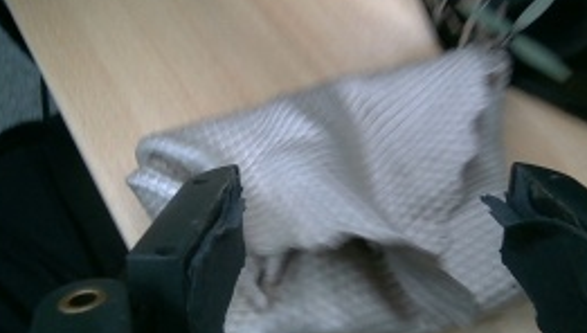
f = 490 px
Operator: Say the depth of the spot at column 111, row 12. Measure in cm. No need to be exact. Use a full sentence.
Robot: The spot at column 111, row 12 has a depth from the camera of 21 centimeters.
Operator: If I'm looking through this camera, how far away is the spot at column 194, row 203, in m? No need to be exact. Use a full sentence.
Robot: The depth of the spot at column 194, row 203 is 0.08 meters.
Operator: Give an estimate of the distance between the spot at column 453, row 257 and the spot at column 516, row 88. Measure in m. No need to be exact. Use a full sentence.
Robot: The segment joining the spot at column 453, row 257 and the spot at column 516, row 88 has a length of 0.08 meters.
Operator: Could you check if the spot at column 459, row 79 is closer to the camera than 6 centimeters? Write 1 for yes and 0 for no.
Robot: 0
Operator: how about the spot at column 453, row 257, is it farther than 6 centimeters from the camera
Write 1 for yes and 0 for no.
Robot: 1
